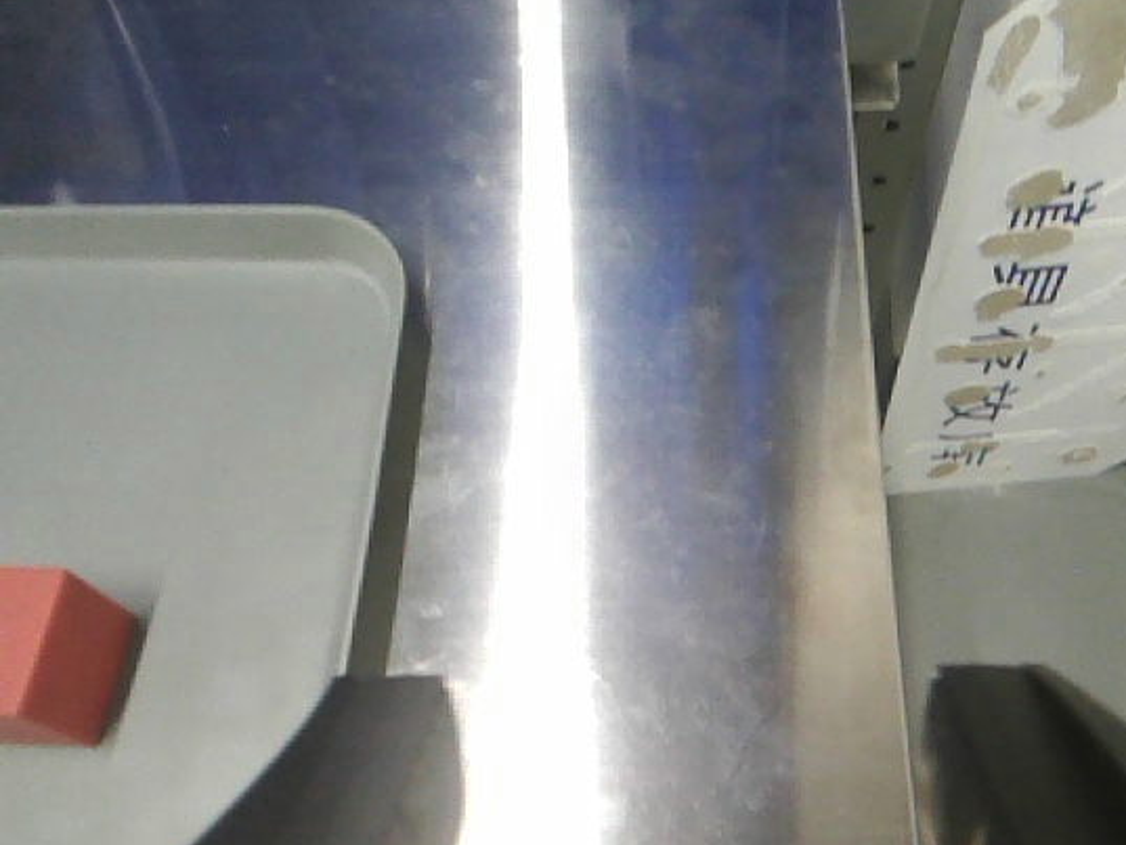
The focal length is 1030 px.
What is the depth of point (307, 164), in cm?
34.9
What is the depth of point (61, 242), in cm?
31.9
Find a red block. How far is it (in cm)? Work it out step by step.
Pixel: (68, 638)
Endpoints: (68, 571), (68, 743)
Apparent size = 743 − 571 = 172 px
True size ≈ 4.2 cm
Distance from the camera = focal length × true size / apparent size = 1030 × 4.2 / 172 = 25.2 cm
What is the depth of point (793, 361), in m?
0.308
